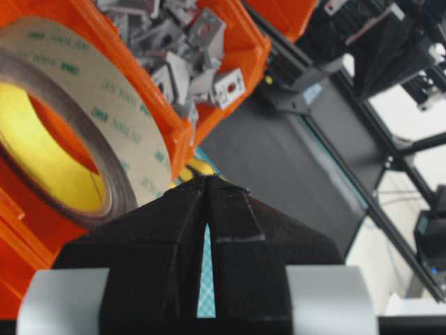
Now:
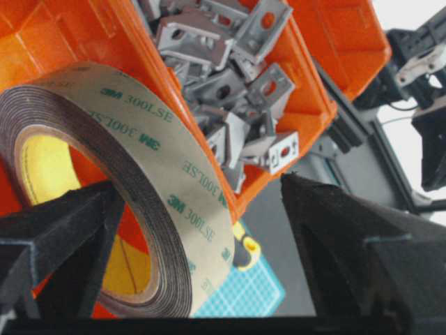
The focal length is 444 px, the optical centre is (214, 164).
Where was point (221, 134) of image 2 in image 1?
[165, 73]
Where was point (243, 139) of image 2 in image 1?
[188, 77]
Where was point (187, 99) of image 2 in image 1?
[133, 48]
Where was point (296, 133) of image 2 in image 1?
[238, 70]
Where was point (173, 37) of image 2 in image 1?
out of view
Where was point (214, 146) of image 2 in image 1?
[160, 83]
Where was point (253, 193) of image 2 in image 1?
[208, 128]
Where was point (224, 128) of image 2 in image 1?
[165, 66]
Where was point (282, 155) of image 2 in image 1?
[229, 91]
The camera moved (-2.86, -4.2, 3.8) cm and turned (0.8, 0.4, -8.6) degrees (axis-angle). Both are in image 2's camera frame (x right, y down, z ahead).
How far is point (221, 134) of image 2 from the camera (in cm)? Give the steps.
Same point in image 1: (165, 73)
Lens distortion: small
Without the rotation = (165, 73) rotated by (-0.8, -0.4, 8.6) degrees = (176, 73)
Disparity in y = 73 - 134 = -61 px
Pixels from centre = 73 - 164 = -91 px
Depth = (focal length * move down - pixels from centre * move ahead) / disparity = (444 * (-4.2) - (-91) * 3.8) / (-61) = (-1864.8 - (-345.8)) / (-61) = -1519 / (-61) = 24.9 cm
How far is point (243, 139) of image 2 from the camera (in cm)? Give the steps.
Same point in image 1: (188, 77)
Lens distortion: small
Without the rotation = (188, 77) rotated by (-0.8, -0.4, 8.6) degrees = (198, 80)
Disparity in y = 80 - 139 = -59 px
Pixels from centre = 80 - 164 = -84 px
Depth = (focal length * move down - pixels from centre * move ahead) / disparity = (444 * (-4.2) - (-84) * 3.8) / (-59) = (-1864.8 - (-319.2)) / (-59) = -1545.6 / (-59) = 26.2 cm
